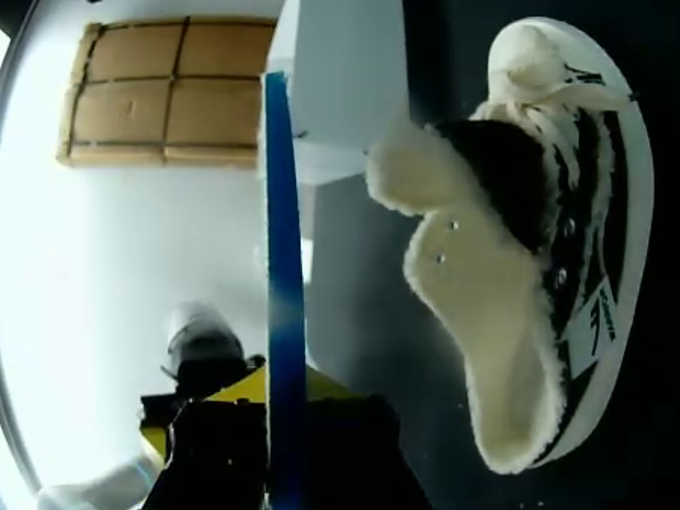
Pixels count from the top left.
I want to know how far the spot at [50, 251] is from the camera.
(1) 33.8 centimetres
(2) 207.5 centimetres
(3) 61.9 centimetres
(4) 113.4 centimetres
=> 4
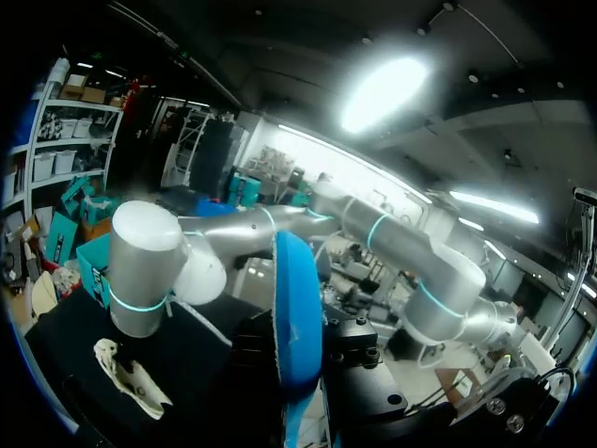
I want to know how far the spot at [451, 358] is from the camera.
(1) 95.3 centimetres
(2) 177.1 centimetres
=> 2
